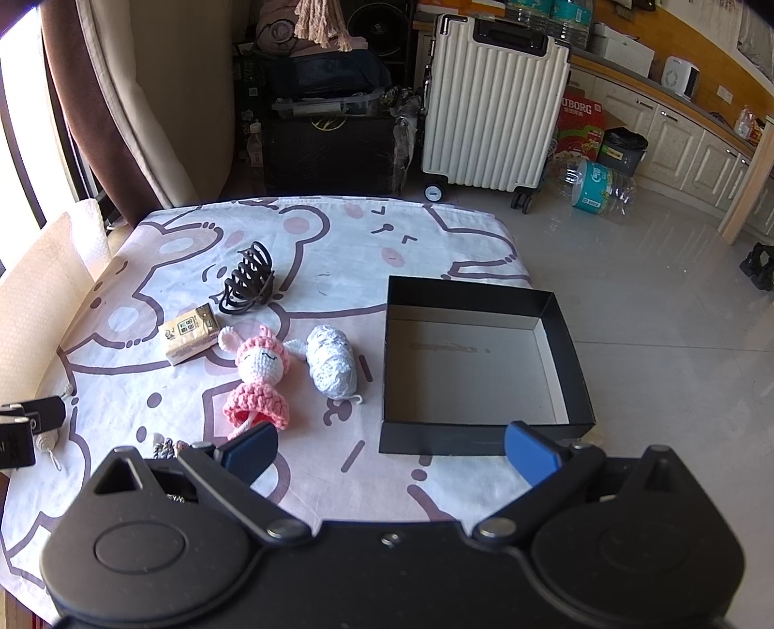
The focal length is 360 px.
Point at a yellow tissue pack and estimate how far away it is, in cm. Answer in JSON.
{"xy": [189, 333], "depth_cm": 37.4}
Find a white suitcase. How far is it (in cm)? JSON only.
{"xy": [494, 130], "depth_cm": 81.7}
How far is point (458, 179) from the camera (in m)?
0.940
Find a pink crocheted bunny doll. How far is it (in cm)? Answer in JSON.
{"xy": [261, 382], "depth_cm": 33.1}
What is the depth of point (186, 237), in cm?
54.2
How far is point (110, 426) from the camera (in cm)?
31.5
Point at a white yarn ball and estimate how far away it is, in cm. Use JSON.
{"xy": [333, 362], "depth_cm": 35.0}
